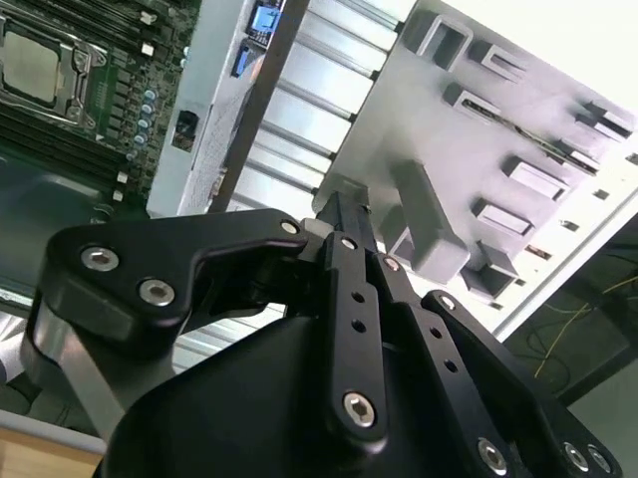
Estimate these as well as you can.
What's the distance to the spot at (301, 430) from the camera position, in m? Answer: Somewhere near 0.065m.
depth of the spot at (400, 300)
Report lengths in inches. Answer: Roughly 4.4in.
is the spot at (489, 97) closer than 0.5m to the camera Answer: Yes
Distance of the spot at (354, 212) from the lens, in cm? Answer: Looks like 15.7cm.
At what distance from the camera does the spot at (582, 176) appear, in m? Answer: 0.360m from the camera.
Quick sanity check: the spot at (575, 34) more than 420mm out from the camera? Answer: No
